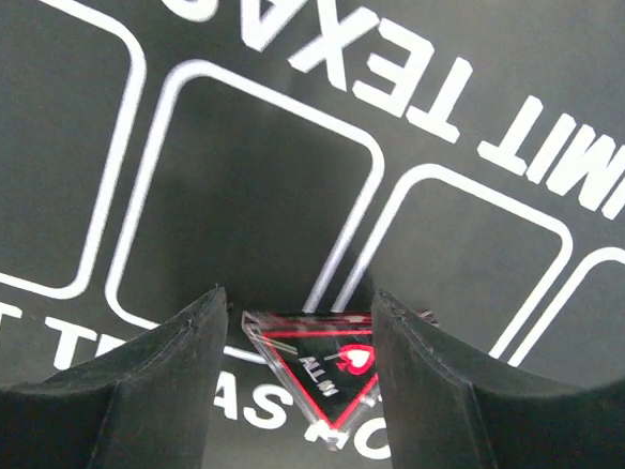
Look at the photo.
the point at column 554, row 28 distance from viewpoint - 126 mm
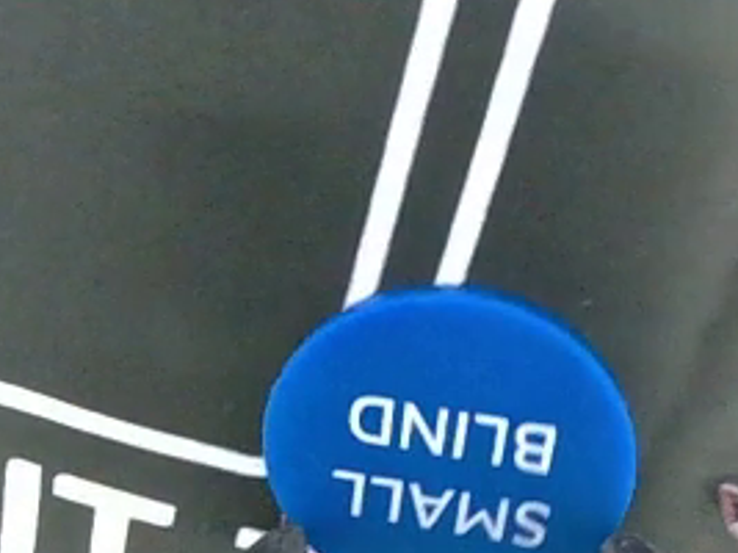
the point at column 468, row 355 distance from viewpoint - 130 mm
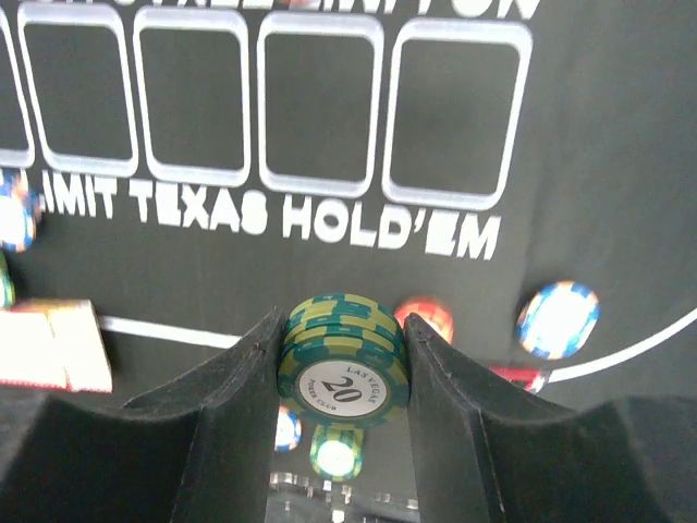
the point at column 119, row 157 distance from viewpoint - 286 mm
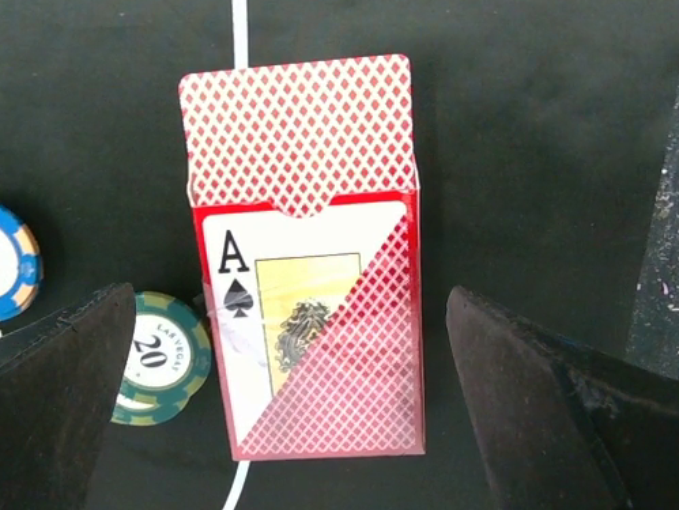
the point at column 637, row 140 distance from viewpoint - 168 mm
